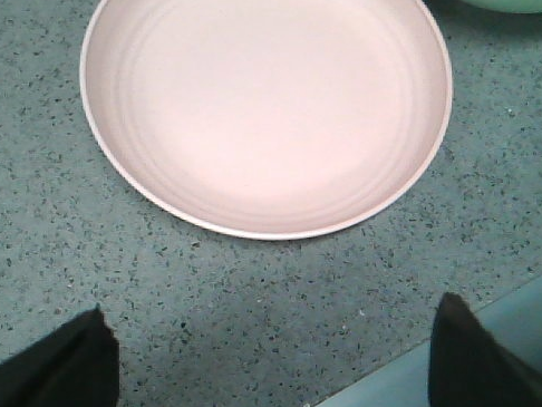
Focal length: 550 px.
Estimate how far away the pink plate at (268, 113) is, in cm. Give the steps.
Physical size ≈ 18.7 cm
Opposite edges: (87, 114), (448, 114)
Apparent size = 448 - 87 = 361 px
Depth = focal length · physical size / apparent size = 550 · 18.7 / 361 = 28.5 cm
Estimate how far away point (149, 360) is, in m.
0.263
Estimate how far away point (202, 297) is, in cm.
27.5
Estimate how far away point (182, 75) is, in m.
0.315
